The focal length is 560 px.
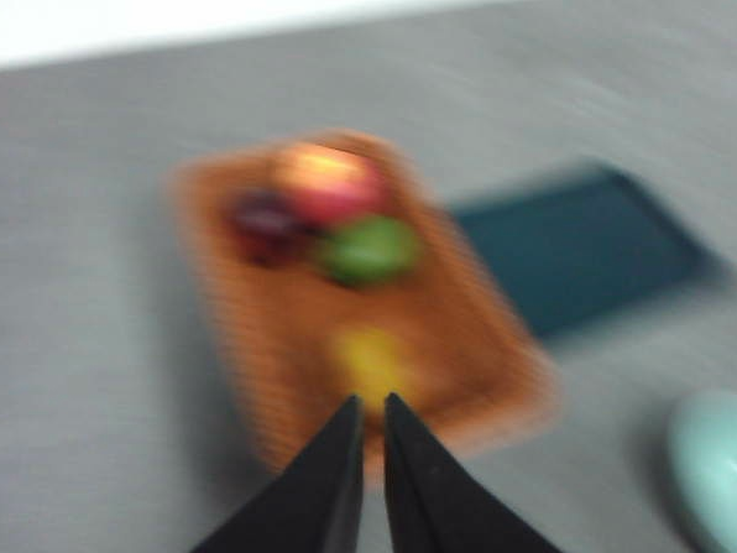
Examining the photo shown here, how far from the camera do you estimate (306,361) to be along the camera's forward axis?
1.438 ft

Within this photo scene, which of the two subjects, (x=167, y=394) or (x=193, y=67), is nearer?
(x=167, y=394)

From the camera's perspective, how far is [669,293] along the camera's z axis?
0.513 m

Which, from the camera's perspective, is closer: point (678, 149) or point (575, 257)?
point (575, 257)

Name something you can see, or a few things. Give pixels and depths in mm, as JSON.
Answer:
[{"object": "golden oval fruit", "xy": [369, 353], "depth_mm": 390}]

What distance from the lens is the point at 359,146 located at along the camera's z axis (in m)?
0.523

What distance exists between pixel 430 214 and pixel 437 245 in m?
0.030

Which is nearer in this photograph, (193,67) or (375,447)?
(375,447)

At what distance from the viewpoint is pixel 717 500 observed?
1.291 ft

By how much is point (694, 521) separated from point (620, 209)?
311mm

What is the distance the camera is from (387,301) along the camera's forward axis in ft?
1.570

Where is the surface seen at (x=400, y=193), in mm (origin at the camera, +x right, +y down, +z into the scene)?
(29, -75, 507)

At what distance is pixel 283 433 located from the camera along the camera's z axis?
0.349 meters

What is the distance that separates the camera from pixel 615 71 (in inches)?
29.69

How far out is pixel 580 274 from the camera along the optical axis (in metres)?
0.521

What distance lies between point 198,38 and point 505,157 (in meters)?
0.416

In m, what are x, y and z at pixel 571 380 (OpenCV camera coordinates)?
(0.164, 0.084, 0.452)

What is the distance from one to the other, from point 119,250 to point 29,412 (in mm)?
160
